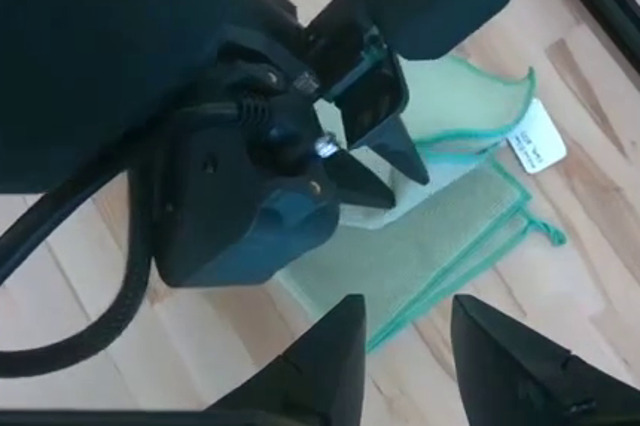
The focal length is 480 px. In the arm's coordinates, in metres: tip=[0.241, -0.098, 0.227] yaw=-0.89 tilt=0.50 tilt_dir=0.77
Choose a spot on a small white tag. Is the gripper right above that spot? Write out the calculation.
Small white tag: pixel (533, 137)
Spot straight below the gripper: (391, 301)
Error right in the image ~ 0.105 m
Error up in the image ~ 0.121 m
Image right, in the arm's axes = (cos(yaw), sin(yaw)) = (cos(-0.89), sin(-0.89)) = (0.629, -0.777)
Image up, in the arm's axes = (-sin(yaw), cos(yaw)) = (0.777, 0.629)
Move = error right * image right + error up * image up = 0.105 * (0.629, -0.777) + 0.121 * (0.777, 0.629) = (0.160, -0.005) m
New position = tip + move = (0.241, -0.098) + (0.160, -0.005) = (0.401, -0.103) m
Length of the move = sqrt(0.160**2 + (-0.005)**2) = 0.160 m
Lined up (within 0.02 m)? 0.160 >= 0.02, so no
